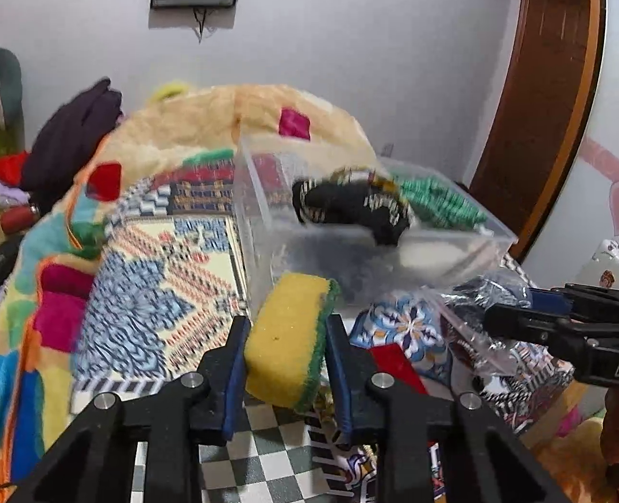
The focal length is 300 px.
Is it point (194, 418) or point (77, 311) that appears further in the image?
point (77, 311)

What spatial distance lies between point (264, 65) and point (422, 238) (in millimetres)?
1454

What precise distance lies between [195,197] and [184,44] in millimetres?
1283

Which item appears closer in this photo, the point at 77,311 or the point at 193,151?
the point at 77,311

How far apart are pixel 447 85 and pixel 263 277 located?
81.18 inches

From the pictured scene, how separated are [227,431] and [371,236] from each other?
0.139 metres

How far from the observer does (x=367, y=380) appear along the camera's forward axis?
81 mm

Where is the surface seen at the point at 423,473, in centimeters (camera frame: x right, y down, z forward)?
(2.5, 4.7, 4.6)

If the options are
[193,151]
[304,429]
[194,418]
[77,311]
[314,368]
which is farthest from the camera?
[193,151]

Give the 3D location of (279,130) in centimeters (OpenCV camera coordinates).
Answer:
(-6.9, -29.4, 67.7)

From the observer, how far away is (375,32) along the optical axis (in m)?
1.284

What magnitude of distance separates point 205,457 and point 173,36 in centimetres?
155.8

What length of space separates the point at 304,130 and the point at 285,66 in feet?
2.909

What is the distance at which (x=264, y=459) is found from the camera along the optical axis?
124 millimetres

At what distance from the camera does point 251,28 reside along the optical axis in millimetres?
1121

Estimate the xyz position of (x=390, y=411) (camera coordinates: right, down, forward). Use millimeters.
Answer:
(22, 41, 67)

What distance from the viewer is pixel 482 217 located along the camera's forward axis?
0.280 metres

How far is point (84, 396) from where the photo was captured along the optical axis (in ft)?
0.384

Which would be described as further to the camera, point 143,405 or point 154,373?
point 154,373

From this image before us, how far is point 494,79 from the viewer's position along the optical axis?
5.388 feet

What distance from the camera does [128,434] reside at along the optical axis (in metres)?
0.058

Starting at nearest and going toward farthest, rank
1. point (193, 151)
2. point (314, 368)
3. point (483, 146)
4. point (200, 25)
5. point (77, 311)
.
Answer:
point (314, 368) → point (77, 311) → point (193, 151) → point (200, 25) → point (483, 146)

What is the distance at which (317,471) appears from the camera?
0.124 metres
